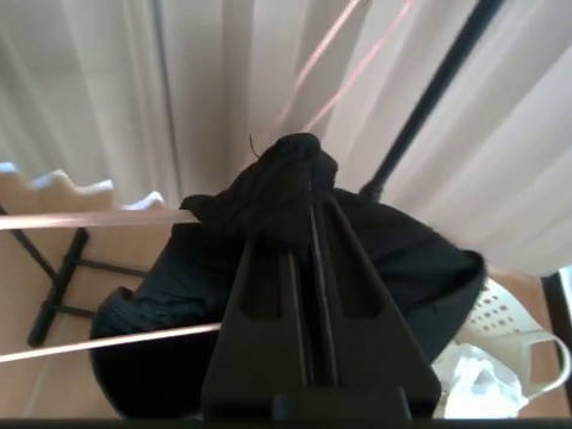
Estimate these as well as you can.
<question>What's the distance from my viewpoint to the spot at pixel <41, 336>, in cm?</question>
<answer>111 centimeters</answer>
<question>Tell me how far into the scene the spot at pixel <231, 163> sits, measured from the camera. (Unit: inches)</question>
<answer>46 inches</answer>
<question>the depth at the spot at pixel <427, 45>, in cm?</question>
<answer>78 centimeters</answer>
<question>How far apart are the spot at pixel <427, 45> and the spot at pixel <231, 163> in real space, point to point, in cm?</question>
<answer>63 centimeters</answer>
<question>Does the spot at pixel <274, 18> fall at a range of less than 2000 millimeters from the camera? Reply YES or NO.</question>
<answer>YES</answer>
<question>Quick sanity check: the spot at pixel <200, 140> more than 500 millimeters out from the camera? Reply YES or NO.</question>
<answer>YES</answer>
